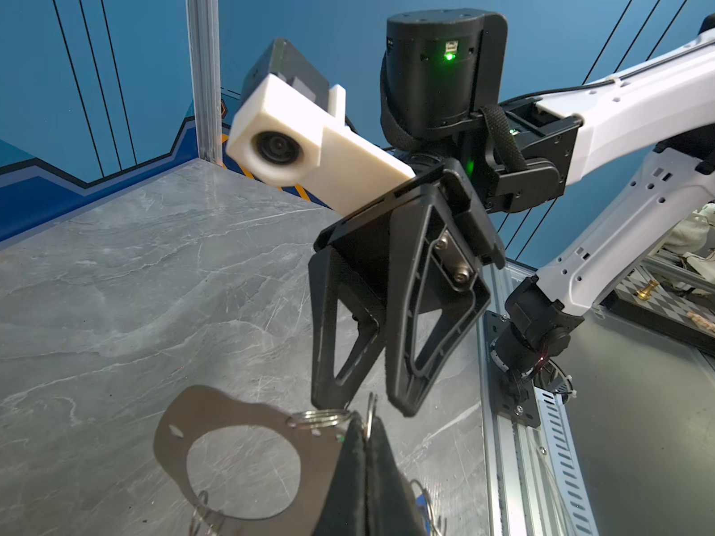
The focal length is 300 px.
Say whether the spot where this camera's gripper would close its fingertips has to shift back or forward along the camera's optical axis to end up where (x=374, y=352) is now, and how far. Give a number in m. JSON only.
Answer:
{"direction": "forward", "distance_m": 0.076}

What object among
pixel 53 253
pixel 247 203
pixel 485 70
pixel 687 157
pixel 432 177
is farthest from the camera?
pixel 247 203

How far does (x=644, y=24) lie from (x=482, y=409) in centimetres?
62.6

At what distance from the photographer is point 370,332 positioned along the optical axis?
0.179 metres

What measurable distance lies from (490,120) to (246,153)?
151 mm

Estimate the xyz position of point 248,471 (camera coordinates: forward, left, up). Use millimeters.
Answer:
(311, 109, -192)

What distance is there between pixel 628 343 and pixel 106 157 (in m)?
1.096

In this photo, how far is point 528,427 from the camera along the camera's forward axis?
16.61 inches

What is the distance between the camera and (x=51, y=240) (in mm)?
460

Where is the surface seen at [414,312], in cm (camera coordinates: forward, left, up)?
(12.2, -2.3, -1.7)

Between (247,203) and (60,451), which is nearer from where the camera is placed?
(60,451)

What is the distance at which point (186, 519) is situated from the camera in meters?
0.274

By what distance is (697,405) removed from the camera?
0.537 metres

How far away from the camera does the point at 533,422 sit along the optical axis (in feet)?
1.391

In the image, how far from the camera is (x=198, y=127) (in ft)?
2.471

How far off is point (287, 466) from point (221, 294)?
0.250 metres

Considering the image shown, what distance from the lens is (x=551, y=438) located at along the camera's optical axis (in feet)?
1.377

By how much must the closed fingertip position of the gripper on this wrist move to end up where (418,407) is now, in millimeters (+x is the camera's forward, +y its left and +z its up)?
(19, -21, 0)

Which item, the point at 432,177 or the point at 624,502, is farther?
the point at 624,502

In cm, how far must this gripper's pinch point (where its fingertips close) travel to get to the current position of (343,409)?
5.2

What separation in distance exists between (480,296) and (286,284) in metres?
0.400

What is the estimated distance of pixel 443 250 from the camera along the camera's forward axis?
0.139m

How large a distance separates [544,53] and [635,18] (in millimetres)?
128

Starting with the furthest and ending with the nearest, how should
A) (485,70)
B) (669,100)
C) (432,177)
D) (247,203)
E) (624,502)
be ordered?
(247,203)
(624,502)
(669,100)
(485,70)
(432,177)

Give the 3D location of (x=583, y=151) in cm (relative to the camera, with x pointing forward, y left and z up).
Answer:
(21.8, -16.9, 8.2)

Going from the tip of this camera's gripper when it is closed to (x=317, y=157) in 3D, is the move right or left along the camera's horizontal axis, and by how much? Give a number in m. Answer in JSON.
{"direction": "left", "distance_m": 0.019}

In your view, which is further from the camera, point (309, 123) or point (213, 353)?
point (213, 353)
